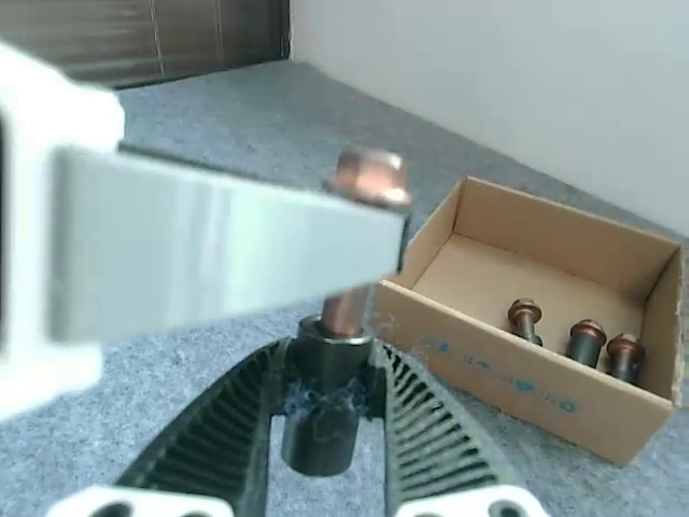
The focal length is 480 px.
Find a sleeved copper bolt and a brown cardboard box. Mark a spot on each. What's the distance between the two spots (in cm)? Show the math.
Sleeved copper bolt: at (524, 312), depth ≈ 30.8 cm
Brown cardboard box: at (498, 245), depth ≈ 37.6 cm
Difference across the image ≈ 4.5 cm
Depth difference = 37.6 − 30.8 = 6.8 cm
Straight-line distance = √(difference across the image² + depth difference²) = √(4.5² + 6.8²) = 8.2 cm
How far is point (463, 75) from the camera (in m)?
0.522
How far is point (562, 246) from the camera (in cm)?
34.8
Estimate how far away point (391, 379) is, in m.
0.108
